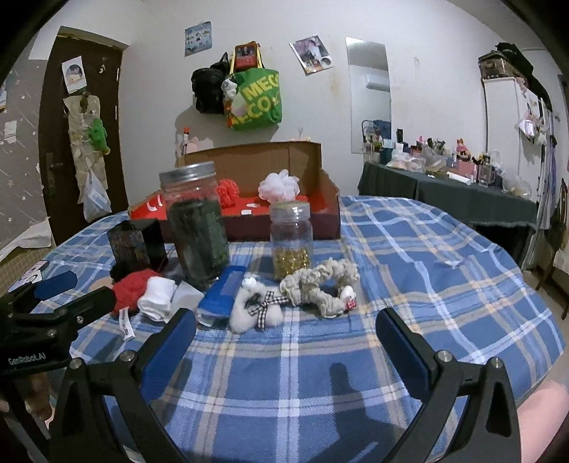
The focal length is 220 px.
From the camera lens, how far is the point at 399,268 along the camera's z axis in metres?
0.225

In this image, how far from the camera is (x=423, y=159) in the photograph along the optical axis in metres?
0.976

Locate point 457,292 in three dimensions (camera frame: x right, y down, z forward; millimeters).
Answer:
(185, 49, 178)

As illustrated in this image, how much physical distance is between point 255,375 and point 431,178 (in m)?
1.033

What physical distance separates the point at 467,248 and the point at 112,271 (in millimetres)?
504

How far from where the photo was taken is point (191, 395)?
11.1 centimetres

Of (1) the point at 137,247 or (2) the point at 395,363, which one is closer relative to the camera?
(2) the point at 395,363

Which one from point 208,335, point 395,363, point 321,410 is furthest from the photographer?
point 208,335

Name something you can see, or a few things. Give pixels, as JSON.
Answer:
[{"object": "beige scrunchie", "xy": [320, 285]}]

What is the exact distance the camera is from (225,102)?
1030 mm

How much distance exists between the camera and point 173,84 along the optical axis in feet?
3.499

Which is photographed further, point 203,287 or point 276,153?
point 276,153

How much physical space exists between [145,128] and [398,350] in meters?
1.826

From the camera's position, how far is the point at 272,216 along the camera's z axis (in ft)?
0.689

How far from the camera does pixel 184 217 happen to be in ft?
0.601

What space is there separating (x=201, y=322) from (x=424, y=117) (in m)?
1.756

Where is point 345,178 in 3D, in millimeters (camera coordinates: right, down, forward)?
(406, -459, 1382)

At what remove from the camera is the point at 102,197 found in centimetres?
100.1
